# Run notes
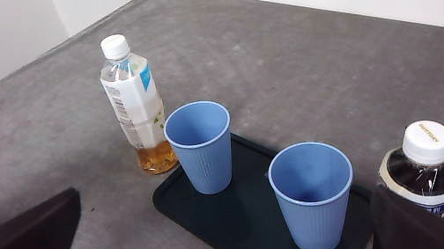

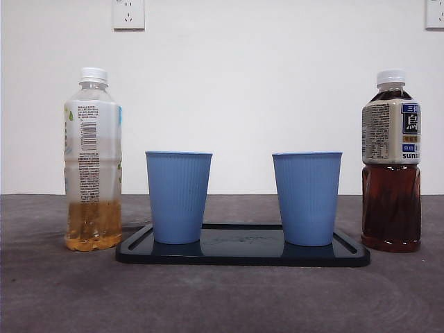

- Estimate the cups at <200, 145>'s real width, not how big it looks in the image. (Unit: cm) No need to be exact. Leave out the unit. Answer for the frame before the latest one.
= 7
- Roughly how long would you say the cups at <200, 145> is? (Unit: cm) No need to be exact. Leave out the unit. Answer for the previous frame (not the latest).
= 12
